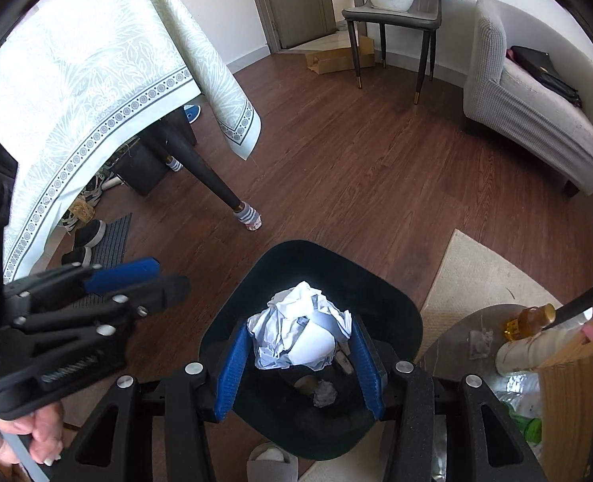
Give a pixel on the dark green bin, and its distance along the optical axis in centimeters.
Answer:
(372, 301), 32.3 centimeters

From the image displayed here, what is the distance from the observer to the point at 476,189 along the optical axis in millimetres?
618

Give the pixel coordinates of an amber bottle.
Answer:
[532, 319]

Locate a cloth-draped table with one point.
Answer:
[101, 89]

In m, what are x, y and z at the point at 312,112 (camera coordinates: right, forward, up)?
(0.066, 0.951, 0.557)

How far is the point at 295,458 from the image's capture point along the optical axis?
36.5cm

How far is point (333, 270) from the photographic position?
328 mm

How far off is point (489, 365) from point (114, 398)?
495mm

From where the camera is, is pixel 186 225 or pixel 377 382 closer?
pixel 377 382

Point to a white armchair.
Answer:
(530,97)

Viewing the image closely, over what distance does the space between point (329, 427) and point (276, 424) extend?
0.094m

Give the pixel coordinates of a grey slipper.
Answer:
(272,474)

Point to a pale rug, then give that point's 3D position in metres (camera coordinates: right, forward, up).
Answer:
(478, 276), at (0.464, 0.490, -0.081)

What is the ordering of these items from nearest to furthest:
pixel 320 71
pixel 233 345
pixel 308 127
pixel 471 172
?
1. pixel 233 345
2. pixel 471 172
3. pixel 308 127
4. pixel 320 71

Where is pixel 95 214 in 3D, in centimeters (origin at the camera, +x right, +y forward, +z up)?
(-106.4, 96.2, 16.0)

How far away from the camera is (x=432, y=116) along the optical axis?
83.2cm

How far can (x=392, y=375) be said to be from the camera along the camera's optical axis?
2.74 inches

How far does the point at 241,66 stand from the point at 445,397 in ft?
6.848

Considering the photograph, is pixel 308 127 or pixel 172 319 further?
pixel 308 127

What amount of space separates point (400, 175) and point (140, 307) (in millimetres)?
753

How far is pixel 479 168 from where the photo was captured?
0.658 m

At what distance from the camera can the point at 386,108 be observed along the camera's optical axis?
896mm

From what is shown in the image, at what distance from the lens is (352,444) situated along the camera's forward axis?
0.585 feet
